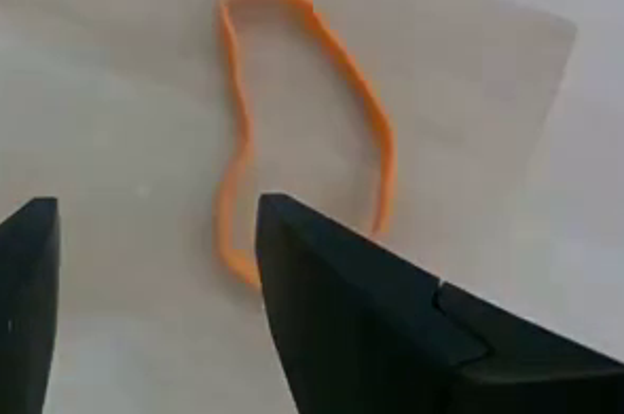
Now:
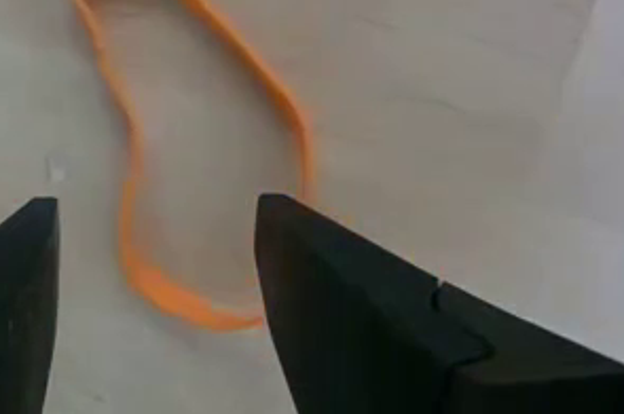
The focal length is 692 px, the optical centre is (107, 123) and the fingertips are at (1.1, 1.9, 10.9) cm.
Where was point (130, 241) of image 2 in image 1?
[234, 228]
